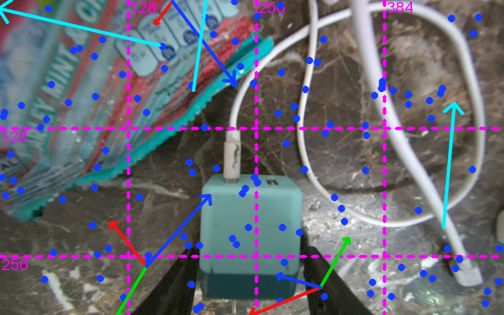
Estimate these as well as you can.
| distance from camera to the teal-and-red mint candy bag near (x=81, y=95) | 58 mm |
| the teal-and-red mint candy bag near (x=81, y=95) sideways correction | left: 55 mm |
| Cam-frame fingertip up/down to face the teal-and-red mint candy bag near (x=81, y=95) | up |
